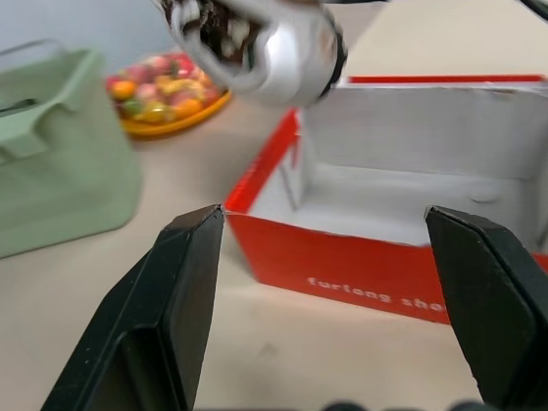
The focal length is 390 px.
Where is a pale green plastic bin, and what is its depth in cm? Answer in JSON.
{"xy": [49, 151], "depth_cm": 31.1}
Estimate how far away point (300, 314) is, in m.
0.260
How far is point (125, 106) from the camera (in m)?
0.526
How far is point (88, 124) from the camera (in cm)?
33.6
